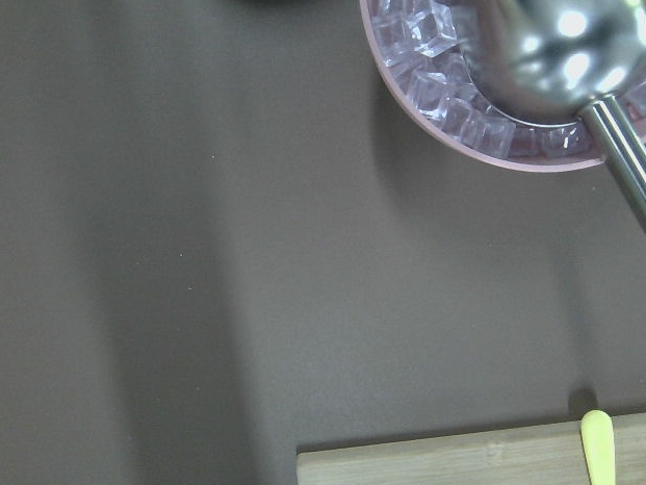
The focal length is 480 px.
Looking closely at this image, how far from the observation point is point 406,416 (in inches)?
14.24

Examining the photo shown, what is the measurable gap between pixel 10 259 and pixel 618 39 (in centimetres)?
40.9

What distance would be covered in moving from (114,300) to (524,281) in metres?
0.302

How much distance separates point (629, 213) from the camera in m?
0.350

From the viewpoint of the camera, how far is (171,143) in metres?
0.346

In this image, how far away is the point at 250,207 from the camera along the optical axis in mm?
350

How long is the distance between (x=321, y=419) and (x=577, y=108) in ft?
0.879

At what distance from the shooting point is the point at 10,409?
36.1cm

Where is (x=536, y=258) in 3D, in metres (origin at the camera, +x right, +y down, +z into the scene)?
(0.157, 0.012, 0.353)

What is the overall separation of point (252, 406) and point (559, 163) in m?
0.265

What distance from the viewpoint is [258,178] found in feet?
1.144

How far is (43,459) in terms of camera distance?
1.194 ft

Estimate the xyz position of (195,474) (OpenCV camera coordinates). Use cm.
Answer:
(-9.6, 17.4, 36.5)

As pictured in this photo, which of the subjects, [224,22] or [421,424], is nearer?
[224,22]

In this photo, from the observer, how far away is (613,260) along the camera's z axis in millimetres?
353

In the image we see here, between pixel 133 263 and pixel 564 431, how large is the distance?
1.118ft

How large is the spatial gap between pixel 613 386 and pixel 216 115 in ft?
1.170

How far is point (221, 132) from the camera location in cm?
34.6

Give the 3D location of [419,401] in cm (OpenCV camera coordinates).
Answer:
(7.2, 11.9, 36.1)
